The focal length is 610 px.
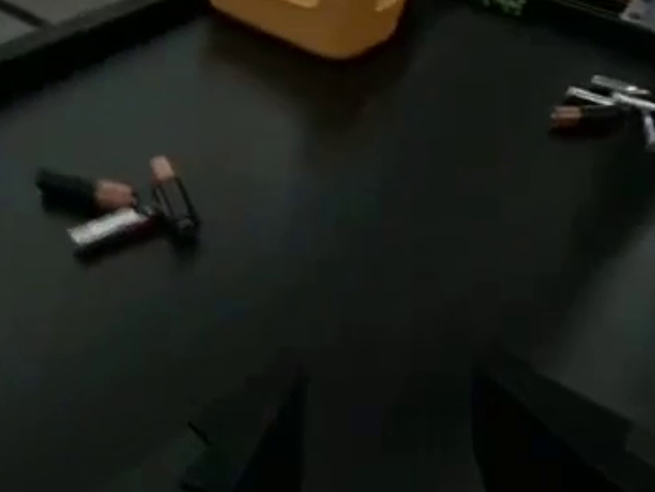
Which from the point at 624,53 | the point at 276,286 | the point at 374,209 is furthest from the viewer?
the point at 624,53

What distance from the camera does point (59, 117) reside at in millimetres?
352

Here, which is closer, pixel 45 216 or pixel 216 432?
pixel 216 432

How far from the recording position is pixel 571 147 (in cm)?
39.3

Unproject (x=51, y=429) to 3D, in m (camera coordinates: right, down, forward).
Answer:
(-0.098, 0.065, 0.212)

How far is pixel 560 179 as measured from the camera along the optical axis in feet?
1.195

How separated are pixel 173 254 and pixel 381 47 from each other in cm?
26.6

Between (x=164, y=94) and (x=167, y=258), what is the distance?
146mm

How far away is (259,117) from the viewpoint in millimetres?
375

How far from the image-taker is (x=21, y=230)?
0.282 metres

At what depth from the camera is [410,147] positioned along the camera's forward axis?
371 millimetres

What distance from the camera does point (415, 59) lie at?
45.8cm

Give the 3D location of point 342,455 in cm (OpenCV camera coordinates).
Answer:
(0.5, 7.6, 21.8)

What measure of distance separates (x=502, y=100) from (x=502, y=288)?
0.186m

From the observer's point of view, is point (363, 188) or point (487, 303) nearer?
point (487, 303)

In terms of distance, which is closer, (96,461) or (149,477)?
(149,477)

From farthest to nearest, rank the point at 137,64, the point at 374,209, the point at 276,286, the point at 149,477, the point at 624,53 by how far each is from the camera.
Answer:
the point at 624,53
the point at 137,64
the point at 374,209
the point at 276,286
the point at 149,477

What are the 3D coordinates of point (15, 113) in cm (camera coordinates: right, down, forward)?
(-17.9, -7.6, 35.0)

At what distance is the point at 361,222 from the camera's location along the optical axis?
31.4 centimetres

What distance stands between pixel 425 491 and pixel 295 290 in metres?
0.104

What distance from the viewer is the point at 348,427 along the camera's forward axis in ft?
0.743

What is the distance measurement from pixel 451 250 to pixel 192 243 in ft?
0.418

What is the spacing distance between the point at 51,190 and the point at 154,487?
266 mm
